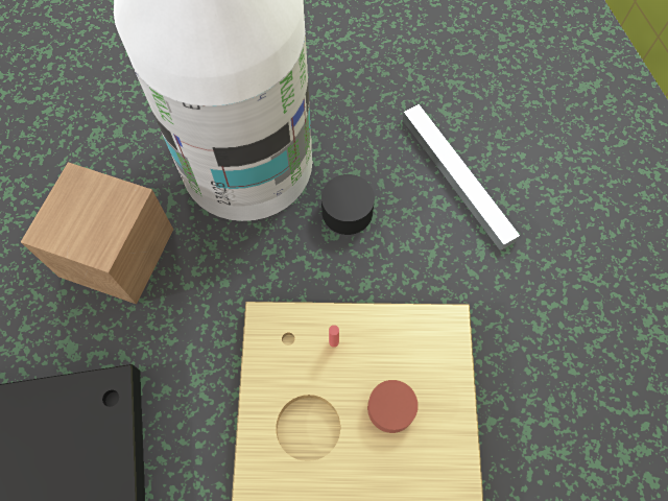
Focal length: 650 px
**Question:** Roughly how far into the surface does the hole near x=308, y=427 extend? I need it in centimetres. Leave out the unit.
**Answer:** 0.7

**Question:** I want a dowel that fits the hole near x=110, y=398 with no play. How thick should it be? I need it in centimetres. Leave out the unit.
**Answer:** 0.7

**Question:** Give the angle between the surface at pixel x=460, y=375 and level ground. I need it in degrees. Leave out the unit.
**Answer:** 0

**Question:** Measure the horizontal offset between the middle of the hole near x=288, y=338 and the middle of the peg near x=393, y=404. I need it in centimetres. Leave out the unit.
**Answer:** 5.0

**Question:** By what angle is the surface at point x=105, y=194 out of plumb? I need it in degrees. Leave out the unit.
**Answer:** 90

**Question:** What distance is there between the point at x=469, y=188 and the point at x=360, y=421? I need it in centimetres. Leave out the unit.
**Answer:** 11.6

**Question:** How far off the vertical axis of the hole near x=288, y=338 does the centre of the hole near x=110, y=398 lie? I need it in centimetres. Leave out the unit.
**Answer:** 7.3

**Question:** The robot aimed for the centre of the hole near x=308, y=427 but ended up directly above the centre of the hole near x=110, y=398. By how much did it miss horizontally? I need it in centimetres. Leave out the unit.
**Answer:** 7.8

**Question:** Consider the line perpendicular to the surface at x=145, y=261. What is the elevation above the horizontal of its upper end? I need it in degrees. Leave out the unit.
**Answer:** 0

